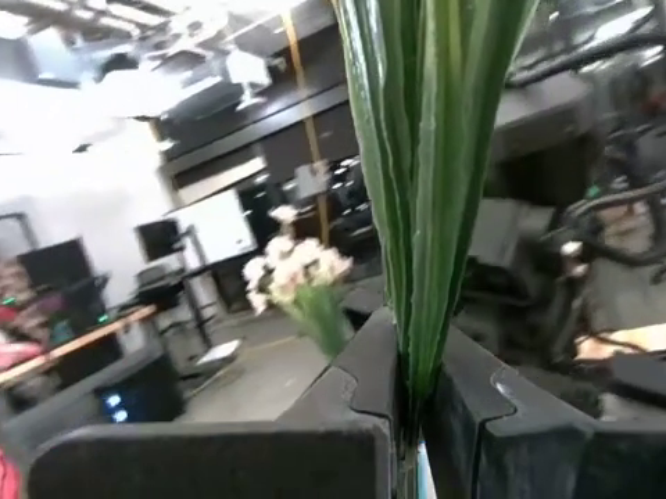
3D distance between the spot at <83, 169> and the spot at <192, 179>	1.049 meters
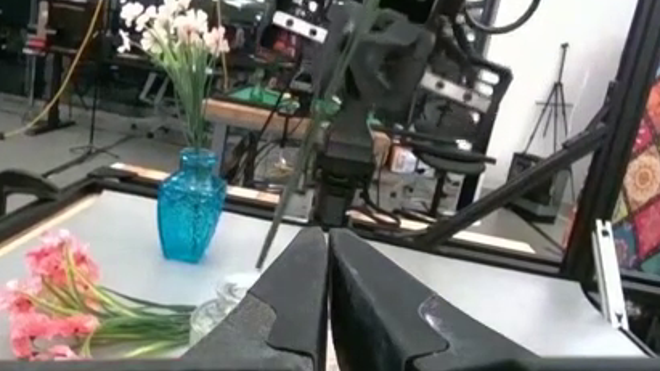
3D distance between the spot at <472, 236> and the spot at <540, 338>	0.298 meters
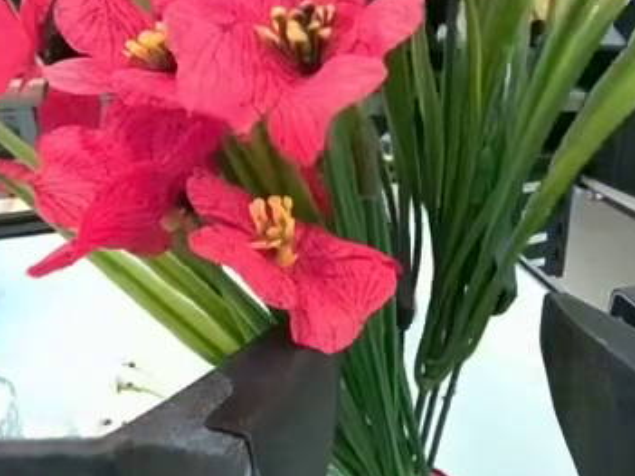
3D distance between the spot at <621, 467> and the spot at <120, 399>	0.432 meters
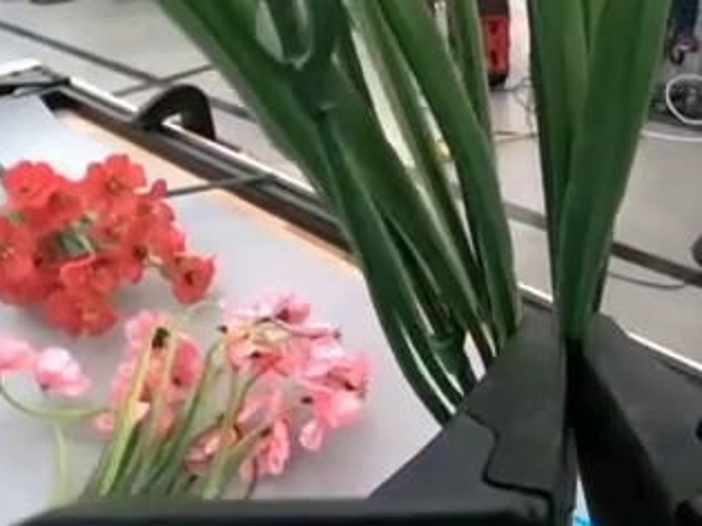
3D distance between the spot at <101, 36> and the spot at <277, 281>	4.474 meters
